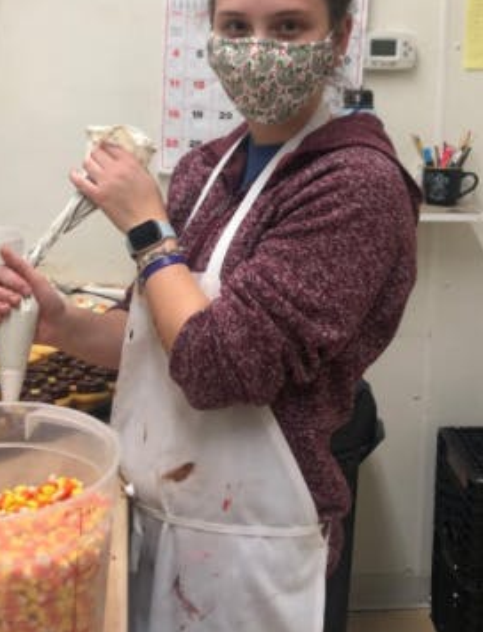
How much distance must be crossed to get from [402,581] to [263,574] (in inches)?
56.8

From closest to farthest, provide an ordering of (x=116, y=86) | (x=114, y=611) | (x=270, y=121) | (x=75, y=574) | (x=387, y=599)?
(x=75, y=574)
(x=114, y=611)
(x=270, y=121)
(x=116, y=86)
(x=387, y=599)

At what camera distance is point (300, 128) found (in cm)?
106

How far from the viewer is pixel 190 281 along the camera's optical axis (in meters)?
0.91

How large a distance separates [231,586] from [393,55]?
4.67 ft

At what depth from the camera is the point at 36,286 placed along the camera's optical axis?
1055 mm

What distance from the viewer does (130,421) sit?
3.45 feet

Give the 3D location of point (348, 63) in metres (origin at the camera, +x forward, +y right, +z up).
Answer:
(1.98, 0.27, 0.63)

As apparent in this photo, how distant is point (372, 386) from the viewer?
2.18m

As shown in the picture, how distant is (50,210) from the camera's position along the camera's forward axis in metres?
2.01

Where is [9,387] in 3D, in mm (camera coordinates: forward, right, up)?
(1027, -297, -92)

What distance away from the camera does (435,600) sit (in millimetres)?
2235

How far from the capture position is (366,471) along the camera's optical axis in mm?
2248

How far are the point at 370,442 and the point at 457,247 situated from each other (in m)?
0.61

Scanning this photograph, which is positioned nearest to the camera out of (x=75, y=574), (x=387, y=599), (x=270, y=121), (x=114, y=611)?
(x=75, y=574)

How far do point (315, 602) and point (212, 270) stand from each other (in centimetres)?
43

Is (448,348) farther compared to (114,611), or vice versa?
(448,348)

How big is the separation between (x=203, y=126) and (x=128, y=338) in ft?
3.47

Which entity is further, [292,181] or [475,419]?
[475,419]

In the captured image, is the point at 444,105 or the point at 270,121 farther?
the point at 444,105

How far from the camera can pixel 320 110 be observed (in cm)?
106

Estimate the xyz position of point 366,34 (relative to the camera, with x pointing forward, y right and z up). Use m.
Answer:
(1.97, 0.31, 0.70)

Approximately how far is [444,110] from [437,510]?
1041 mm
